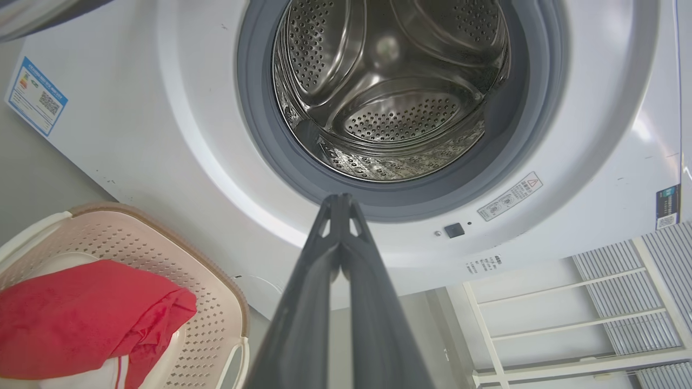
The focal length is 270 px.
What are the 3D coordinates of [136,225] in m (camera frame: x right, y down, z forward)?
(-0.288, 0.051, 0.366)

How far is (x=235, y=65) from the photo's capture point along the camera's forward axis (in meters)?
0.300

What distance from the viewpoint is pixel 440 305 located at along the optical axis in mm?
1736

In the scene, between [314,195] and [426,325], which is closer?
[314,195]

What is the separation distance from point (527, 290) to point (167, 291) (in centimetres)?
203.2

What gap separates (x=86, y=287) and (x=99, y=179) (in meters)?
0.179

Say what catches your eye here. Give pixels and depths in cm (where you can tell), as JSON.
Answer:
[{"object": "drum", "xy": [388, 92], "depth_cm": 66.9}, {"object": "white slatted rack", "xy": [594, 302]}, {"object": "basket", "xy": [205, 302], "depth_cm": 44.9}]

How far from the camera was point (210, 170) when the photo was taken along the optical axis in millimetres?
375

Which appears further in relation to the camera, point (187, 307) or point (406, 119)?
point (406, 119)

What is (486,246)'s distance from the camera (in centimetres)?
37.4

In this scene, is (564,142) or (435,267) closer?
(564,142)

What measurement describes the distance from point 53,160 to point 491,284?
206.6 centimetres

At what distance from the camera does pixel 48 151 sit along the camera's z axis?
40.8 cm

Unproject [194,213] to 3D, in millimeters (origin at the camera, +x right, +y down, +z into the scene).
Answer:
(-240, 40, 428)

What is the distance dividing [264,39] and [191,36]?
0.272 ft

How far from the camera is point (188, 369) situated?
418 millimetres

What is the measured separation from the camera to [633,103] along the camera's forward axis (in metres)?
0.241

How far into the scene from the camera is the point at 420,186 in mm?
397
